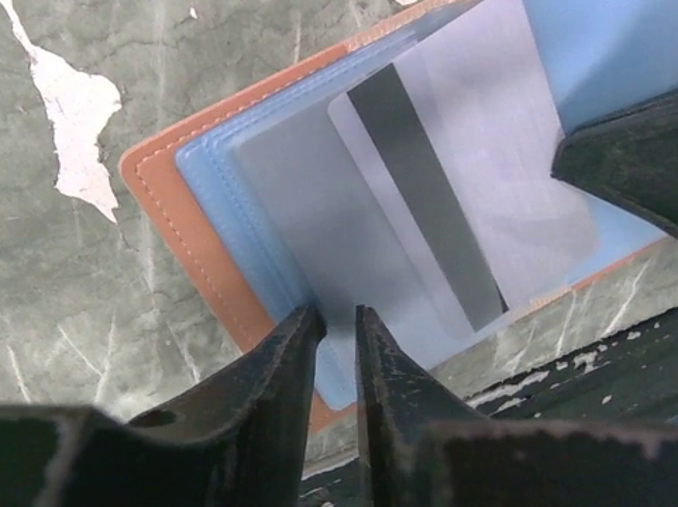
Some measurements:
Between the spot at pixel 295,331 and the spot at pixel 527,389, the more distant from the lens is the spot at pixel 527,389.
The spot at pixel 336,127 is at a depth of 13.3 cm.
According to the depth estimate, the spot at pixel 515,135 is 14.3 cm from the camera.
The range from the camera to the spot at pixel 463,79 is 13.3 cm.
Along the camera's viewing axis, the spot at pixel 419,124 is 13.4 cm out.
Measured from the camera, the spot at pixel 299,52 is 12.9 cm away.
